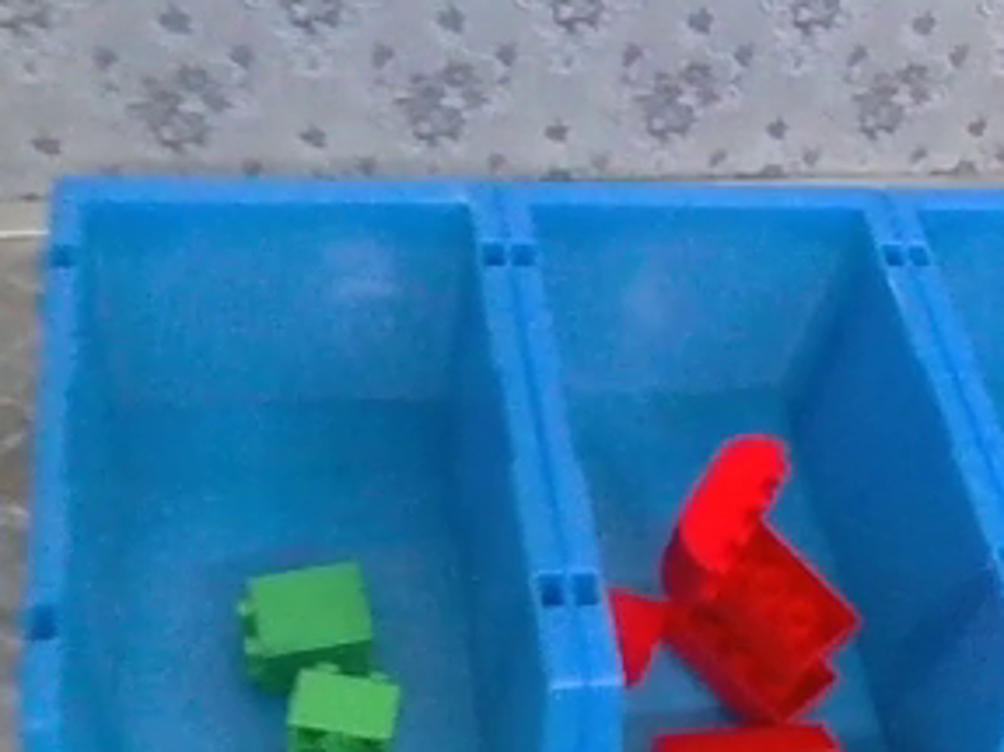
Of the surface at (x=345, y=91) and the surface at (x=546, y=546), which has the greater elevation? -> The surface at (x=546, y=546).
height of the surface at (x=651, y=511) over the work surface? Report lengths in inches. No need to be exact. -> Approx. 0 in.
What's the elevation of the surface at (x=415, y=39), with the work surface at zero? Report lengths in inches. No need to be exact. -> Approx. 3 in.
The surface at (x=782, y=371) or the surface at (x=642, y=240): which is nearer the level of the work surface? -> The surface at (x=782, y=371).
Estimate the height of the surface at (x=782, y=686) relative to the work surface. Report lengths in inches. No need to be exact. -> Approx. 1 in.
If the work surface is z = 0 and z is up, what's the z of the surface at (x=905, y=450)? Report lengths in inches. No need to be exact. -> Approx. 3 in.
